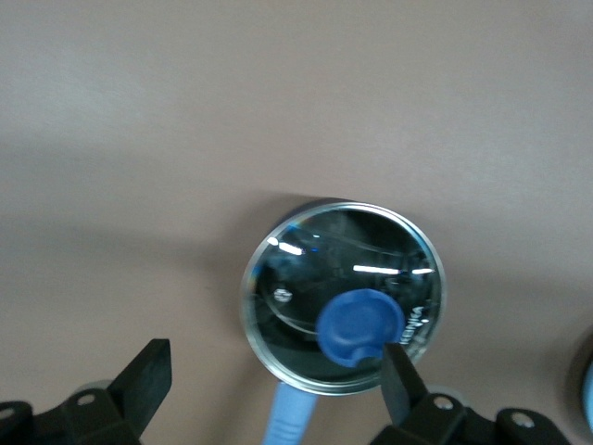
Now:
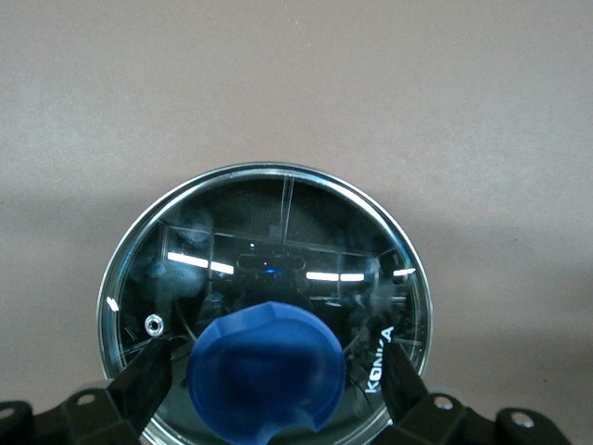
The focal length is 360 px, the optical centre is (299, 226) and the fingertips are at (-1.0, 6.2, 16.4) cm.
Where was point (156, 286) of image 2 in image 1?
[283, 271]
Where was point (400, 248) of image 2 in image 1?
[424, 251]
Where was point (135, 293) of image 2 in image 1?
[270, 275]
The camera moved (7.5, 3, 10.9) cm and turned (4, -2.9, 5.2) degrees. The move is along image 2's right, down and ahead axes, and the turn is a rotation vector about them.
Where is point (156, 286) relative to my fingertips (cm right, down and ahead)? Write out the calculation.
In image 1: (283, 271)
Lens distortion: small
With the camera's turn undone = (283, 271) rotated by (-4, 2.9, -5.2) degrees = (306, 297)
Shift in x = 306 - 156 = 150 px
Pixels from centre = 306 - 299 = 7 px
Depth = (focal length * move right - pixels from centre * move ahead) / shift = (360 * 7.5 - 7 * 10.9) / 150 = (2700 - 76.3) / 150 = 2623.7 / 150 = 17.5 cm
Right of the camera = (x - centre x) * depth / focal length = (156 - 299) * 17.5 / 360 = -7.0 cm
Down from the camera = (y - centre y) * depth / focal length = (286 - 226) * 17.5 / 360 = 2.9 cm
From the fingertips = (right, down, depth) - fingertips = (-7.0, 2.9, 17.5) - (-1.0, 6.2, 16.4) = (-6.0, -3.3, 1.1) cm
Between the fingers? no
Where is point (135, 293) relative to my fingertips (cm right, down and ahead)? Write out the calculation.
In image 1: (270, 275)
Lens distortion: small
With the camera's turn undone = (270, 275) rotated by (-4, 2.9, -5.2) degrees = (294, 302)
Shift in x = 294 - 135 = 159 px
Pixels from centre = 294 - 299 = -5 px
Depth = (focal length * move right - pixels from centre * move ahead) / shift = (360 * 7.5 - (-5) * 10.9) / 159 = (2700 - (-54.5)) / 159 = 2754.5 / 159 = 17.3 cm
Right of the camera = (x - centre x) * depth / focal length = (135 - 299) * 17.3 / 360 = -7.9 cm
Down from the camera = (y - centre y) * depth / focal length = (293 - 226) * 17.3 / 360 = 3.2 cm
From the fingertips = (right, down, depth) - fingertips = (-7.9, 3.2, 17.3) - (-1.0, 6.2, 16.4) = (-6.9, -3.0, 0.9) cm
Between the fingers? no
